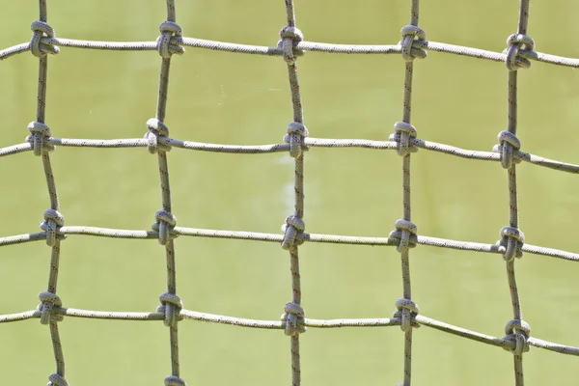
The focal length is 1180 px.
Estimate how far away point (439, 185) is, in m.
1.613
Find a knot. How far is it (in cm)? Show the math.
Position in the image: (290, 43)
Opposite edges: (290, 27), (290, 64)
Size in pixels = 64 − 27 = 37 px
Actual size ≈ 4.3 cm
Depth = focal length × actual size ÷ size in pixels = 1180 × 4.3 ÷ 37 = 137.1 cm
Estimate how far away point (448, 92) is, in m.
1.612
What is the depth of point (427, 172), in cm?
161.5
